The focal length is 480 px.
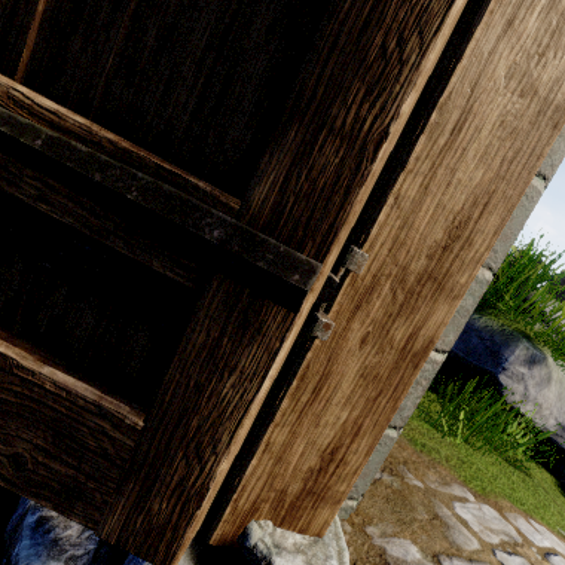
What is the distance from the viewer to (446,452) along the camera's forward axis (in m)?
3.02

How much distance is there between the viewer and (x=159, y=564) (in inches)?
46.8

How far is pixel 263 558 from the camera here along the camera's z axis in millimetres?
1395

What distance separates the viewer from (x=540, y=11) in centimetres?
121

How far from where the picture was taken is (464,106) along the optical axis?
1235mm

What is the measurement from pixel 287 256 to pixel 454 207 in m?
0.57

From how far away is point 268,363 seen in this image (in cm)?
108

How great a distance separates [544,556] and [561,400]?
2.60m

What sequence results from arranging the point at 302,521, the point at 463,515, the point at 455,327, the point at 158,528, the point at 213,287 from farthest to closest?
the point at 463,515
the point at 455,327
the point at 302,521
the point at 158,528
the point at 213,287

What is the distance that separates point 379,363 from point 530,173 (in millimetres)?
709

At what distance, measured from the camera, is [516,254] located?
19.4 feet

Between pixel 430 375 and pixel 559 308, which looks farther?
pixel 559 308

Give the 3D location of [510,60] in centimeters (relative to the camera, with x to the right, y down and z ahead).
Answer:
(59, -57, 123)

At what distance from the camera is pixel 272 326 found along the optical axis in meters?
1.07

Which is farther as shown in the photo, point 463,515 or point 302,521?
point 463,515

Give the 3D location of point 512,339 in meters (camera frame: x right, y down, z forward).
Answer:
(2.21, 0.55, 4.33)

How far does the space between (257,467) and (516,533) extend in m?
1.85

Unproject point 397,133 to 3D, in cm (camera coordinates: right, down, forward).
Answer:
(26, -32, 106)

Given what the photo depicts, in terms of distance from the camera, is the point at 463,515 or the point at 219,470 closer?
the point at 219,470

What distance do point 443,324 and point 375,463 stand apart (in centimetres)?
73

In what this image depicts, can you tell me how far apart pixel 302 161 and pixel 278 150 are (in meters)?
0.05

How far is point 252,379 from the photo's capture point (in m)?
1.09

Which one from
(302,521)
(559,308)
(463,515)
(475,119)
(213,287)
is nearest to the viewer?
(213,287)
